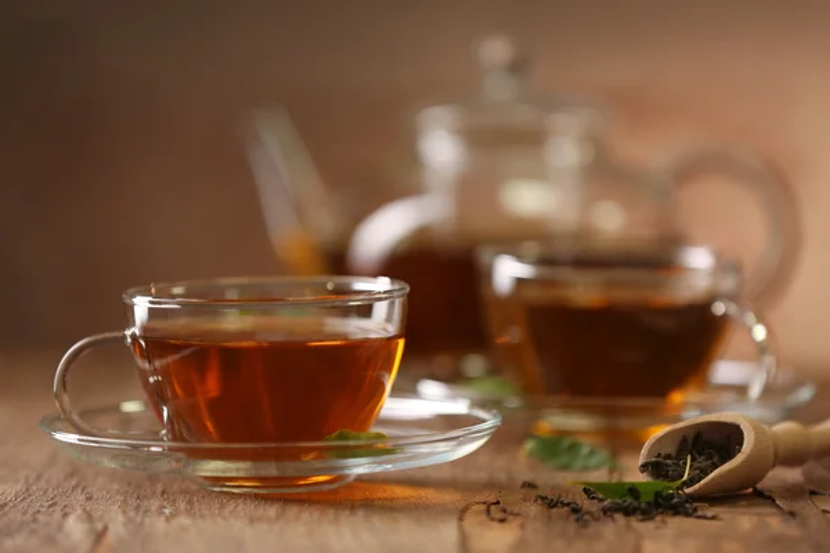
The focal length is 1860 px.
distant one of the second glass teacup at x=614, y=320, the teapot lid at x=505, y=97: teapot lid
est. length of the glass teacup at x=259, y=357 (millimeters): 105
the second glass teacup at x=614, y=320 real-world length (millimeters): 103
